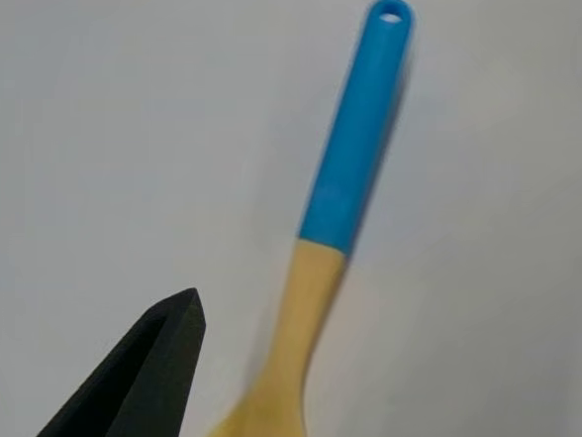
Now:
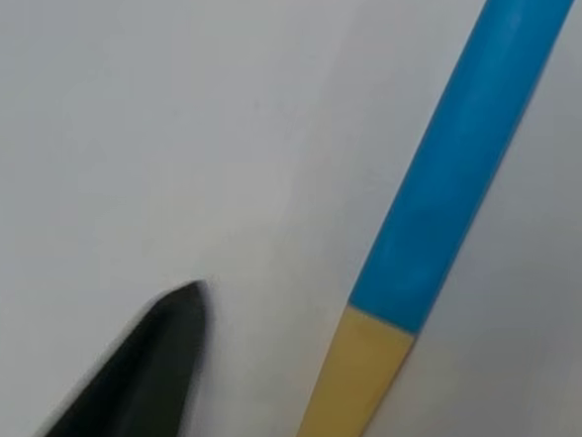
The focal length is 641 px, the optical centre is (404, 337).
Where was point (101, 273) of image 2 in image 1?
[131, 257]
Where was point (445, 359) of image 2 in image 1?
[373, 280]
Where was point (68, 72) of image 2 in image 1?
[100, 136]
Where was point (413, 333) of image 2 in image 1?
[347, 251]
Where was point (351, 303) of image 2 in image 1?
[300, 236]
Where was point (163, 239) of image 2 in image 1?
[171, 229]
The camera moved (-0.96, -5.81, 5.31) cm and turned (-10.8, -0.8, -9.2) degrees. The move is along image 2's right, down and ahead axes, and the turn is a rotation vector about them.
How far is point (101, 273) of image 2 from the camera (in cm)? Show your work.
Match in image 1: (131, 257)
Lens distortion: small
Without the rotation = (131, 257) rotated by (10.8, 0.8, 9.2) degrees = (155, 86)
Parallax in y = 86 - 273 = -187 px
Pixels from centre = 86 - 337 = -251 px
Depth = (focal length * move down - pixels from centre * move ahead) / parallax = (641 * (-5.81) - (-251) * 5.31) / (-187) = (-3724.21 - (-1332.81)) / (-187) = -2391.4 / (-187) = 12.8 cm
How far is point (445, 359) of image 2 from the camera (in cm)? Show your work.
Match in image 1: (373, 280)
Lens distortion: small
Without the rotation = (373, 280) rotated by (10.8, 0.8, 9.2) degrees = (401, 151)
Parallax in y = 151 - 359 = -208 px
Pixels from centre = 151 - 337 = -186 px
Depth = (focal length * move down - pixels from centre * move ahead) / parallax = (641 * (-5.81) - (-186) * 5.31) / (-208) = (-3724.21 - (-987.66)) / (-208) = -2736.55 / (-208) = 13.2 cm
